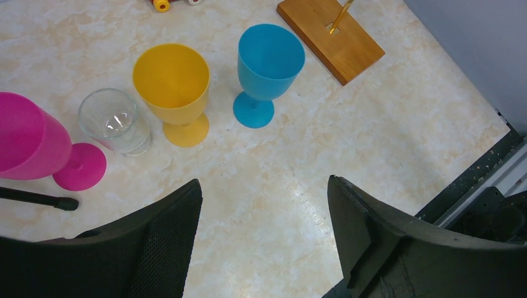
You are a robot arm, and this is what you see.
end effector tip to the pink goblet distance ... 248mm
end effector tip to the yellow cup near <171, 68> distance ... 255mm
